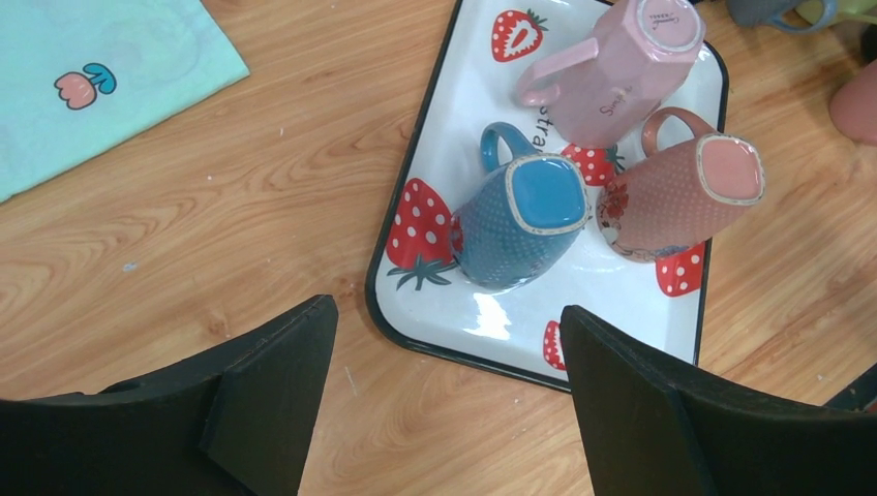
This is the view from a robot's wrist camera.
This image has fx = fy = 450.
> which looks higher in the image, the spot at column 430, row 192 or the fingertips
the spot at column 430, row 192
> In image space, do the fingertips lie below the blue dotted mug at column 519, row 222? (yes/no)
yes
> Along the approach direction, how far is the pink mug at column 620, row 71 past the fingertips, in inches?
~8.3 inches
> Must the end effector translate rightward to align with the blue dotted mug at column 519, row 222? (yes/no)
yes
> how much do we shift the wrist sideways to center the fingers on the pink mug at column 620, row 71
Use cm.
right: 11.6 centimeters
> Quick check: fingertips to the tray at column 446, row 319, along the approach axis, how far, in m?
~0.096 meters
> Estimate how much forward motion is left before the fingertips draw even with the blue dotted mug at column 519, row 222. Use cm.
~9.4 centimeters
